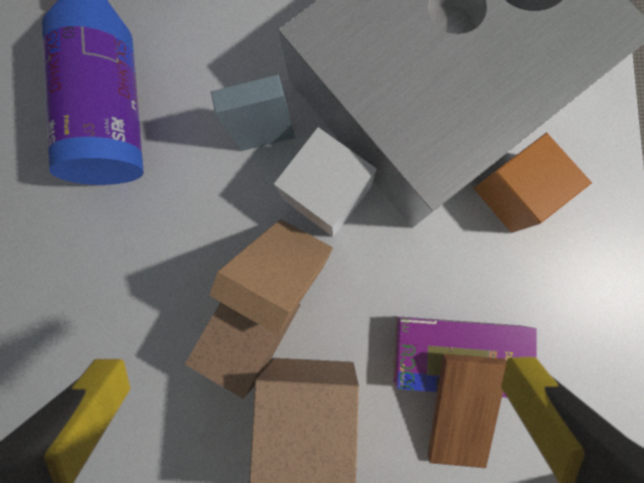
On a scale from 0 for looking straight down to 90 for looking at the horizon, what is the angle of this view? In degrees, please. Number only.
7

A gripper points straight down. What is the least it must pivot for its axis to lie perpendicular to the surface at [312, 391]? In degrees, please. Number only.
0

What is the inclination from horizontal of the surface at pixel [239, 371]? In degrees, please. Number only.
0

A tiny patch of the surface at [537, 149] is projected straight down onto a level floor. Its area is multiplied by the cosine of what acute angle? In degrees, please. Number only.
1

